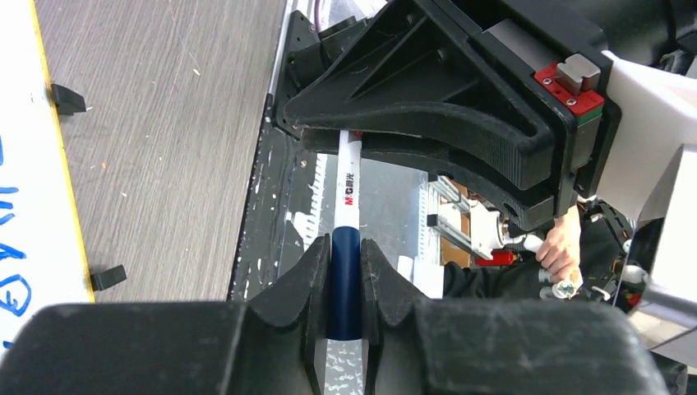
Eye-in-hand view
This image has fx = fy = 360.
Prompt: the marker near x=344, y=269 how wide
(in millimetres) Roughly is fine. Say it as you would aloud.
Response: Ten millimetres

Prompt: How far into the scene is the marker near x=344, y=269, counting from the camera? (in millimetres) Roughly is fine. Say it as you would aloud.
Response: One hundred twenty-nine millimetres

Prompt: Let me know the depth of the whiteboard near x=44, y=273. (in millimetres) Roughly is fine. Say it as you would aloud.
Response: Two hundred twelve millimetres

